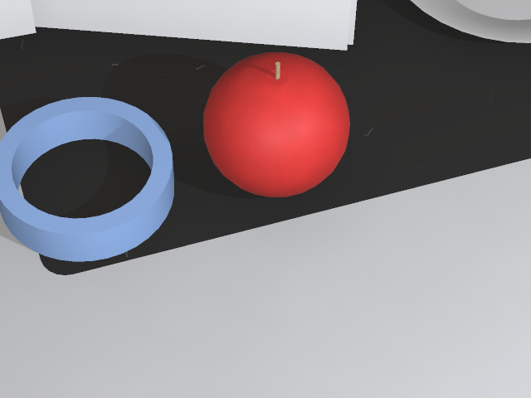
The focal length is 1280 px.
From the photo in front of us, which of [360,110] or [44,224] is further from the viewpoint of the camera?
[360,110]

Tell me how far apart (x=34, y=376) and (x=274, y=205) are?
162mm

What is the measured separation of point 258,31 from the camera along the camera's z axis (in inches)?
30.46

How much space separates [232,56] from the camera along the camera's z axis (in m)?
0.774

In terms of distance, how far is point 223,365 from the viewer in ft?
2.099

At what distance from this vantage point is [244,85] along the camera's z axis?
0.663 m

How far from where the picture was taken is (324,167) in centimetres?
67.2

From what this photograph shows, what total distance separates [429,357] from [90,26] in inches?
11.82

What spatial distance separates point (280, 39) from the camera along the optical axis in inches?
30.58

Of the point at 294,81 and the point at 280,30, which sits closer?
the point at 294,81

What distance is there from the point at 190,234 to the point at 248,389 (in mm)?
101

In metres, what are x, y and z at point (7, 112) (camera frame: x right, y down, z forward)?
(-0.150, -0.050, 0.744)

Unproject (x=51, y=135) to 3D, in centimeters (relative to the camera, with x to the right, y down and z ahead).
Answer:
(-12.0, -3.6, 72.0)

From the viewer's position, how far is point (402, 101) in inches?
29.63

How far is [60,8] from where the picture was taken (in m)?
0.775

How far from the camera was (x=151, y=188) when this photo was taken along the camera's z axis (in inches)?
26.73

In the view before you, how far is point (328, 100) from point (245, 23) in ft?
0.412

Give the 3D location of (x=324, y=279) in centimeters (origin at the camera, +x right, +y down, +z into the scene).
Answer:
(3.1, 4.3, 67.3)

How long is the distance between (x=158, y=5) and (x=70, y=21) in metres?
0.059

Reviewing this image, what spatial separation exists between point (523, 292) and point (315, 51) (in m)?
0.205

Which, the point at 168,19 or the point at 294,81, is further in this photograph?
the point at 168,19
